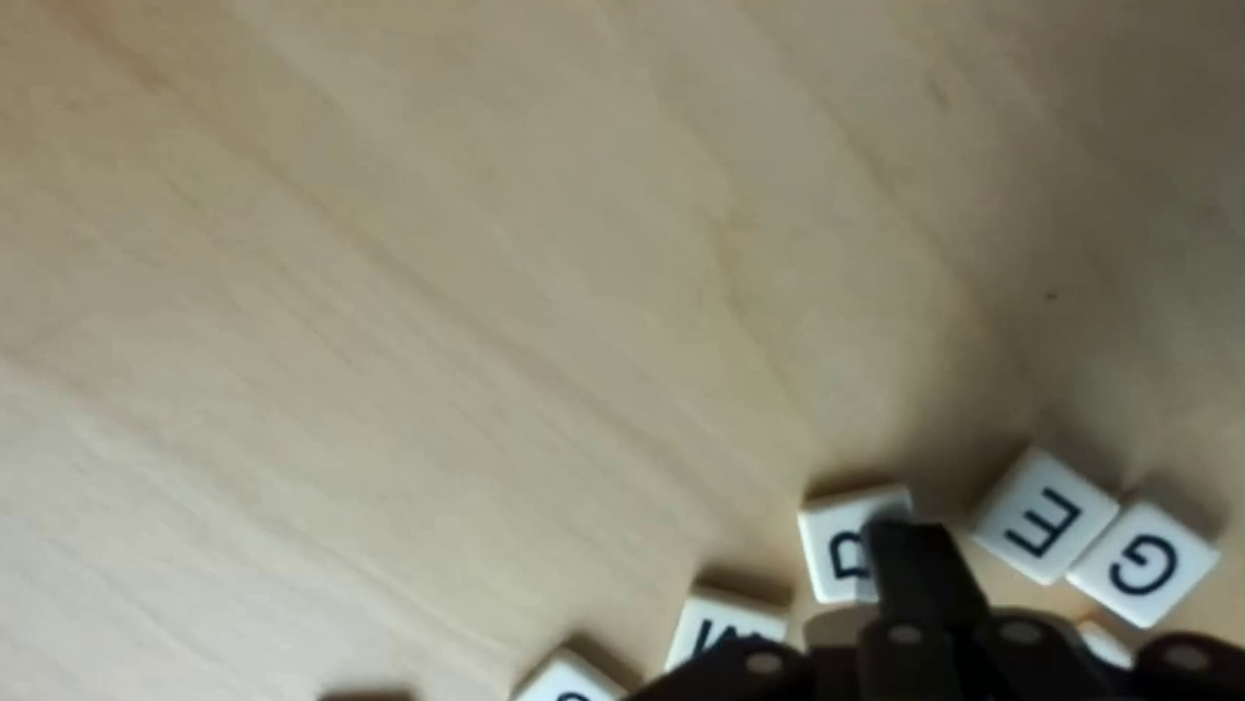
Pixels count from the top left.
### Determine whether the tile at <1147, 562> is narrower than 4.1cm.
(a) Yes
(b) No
(a)

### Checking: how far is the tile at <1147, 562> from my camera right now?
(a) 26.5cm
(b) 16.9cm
(b)

